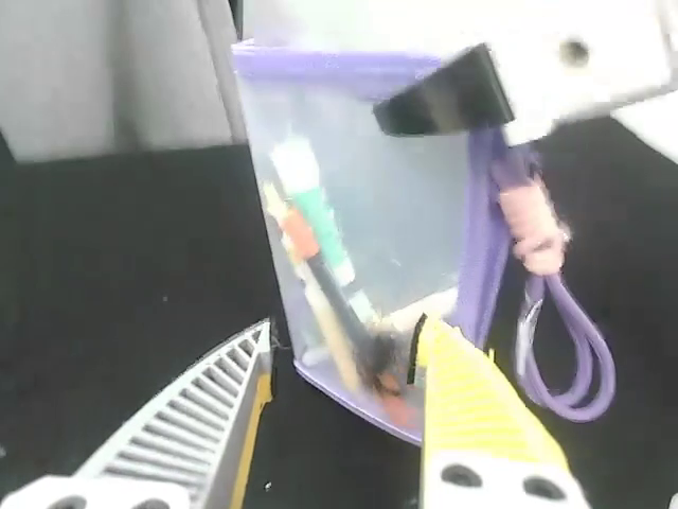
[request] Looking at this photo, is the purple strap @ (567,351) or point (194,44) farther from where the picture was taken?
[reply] point (194,44)
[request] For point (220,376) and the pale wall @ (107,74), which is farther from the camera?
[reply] the pale wall @ (107,74)
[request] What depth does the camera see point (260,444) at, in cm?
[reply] about 31.9 centimetres
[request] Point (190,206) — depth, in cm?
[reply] about 51.4 centimetres
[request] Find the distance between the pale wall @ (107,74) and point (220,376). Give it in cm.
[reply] about 58.1 centimetres
